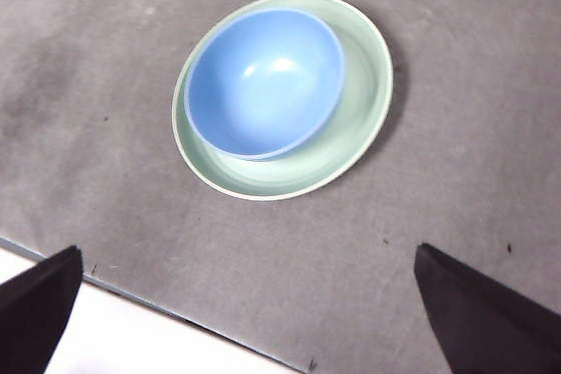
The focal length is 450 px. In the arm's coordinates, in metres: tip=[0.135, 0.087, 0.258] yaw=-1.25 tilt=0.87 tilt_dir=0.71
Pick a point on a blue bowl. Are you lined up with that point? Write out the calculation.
Blue bowl: at (262, 81)
Where the gripper would land if lowered straight down: (388, 318)
Offset right in the picture ≈ -0.090 m
Offset up in the picture ≈ 0.214 m
Picture right, in the arm's axes = (cos(yaw), sin(yaw)) = (cos(-1.25), sin(-1.25)) = (0.315, -0.949)
Picture up, in the arm's axes = (-sin(yaw), cos(yaw)) = (0.949, 0.315)
Move = offset right × picture right + offset up × picture up = -0.090 × (0.315, -0.949) + 0.214 × (0.949, 0.315) = (0.175, 0.153) m
Goal = tip + move = (0.135, 0.087) + (0.175, 0.153) = (0.310, 0.240) m
Length of the move = √(0.175² + 0.153²) = 0.232 m
Lined up (within 0.02 m)? 0.232 ≥ 0.02, so no
